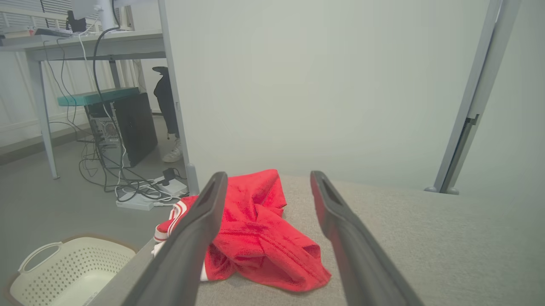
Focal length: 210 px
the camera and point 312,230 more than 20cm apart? yes
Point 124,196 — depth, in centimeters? The depth is 113.3cm.
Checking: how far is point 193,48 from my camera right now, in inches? Depth: 29.2in.
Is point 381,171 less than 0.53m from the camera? no
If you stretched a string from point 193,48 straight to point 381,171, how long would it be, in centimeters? Roughly 81.7cm in a straight line.
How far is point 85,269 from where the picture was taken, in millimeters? I'd say 683mm.
